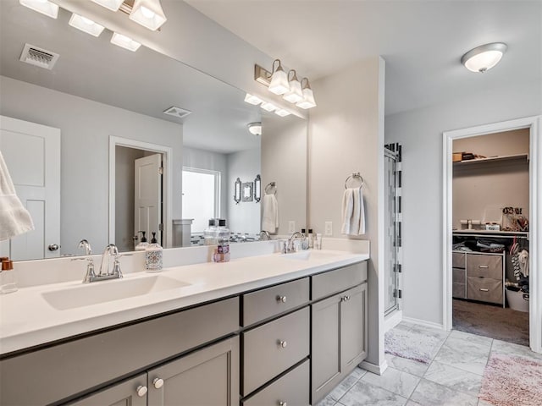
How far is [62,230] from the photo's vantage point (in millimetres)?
1267

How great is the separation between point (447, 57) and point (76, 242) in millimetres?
2734

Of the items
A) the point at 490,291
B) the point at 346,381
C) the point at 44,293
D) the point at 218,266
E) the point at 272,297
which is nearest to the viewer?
the point at 44,293

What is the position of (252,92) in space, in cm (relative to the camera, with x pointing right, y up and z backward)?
(-13, 81, -210)

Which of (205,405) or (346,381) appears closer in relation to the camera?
(205,405)

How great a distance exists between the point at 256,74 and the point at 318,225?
1314 millimetres

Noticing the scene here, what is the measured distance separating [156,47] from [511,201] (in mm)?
4618

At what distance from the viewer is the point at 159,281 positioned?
4.42 ft

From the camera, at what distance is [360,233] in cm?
216

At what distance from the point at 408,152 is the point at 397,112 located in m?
0.49

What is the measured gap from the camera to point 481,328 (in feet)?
9.73

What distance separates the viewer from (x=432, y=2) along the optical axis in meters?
1.65

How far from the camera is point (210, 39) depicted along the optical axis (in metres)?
1.83

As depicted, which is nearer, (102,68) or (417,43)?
(102,68)

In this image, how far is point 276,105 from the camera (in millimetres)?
2293

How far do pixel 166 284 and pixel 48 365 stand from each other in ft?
1.94

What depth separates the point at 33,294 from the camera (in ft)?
3.40

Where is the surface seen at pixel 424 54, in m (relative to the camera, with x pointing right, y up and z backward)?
(1.16, 1.12, -2.18)

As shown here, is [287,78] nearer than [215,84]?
No

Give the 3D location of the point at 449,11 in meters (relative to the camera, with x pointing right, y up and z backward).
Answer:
(1.06, 1.15, -1.72)

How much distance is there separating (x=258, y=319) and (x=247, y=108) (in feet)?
4.86

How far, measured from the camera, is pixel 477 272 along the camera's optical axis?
12.5 ft

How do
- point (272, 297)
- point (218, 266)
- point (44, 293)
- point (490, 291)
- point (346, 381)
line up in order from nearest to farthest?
point (44, 293) < point (272, 297) < point (218, 266) < point (346, 381) < point (490, 291)
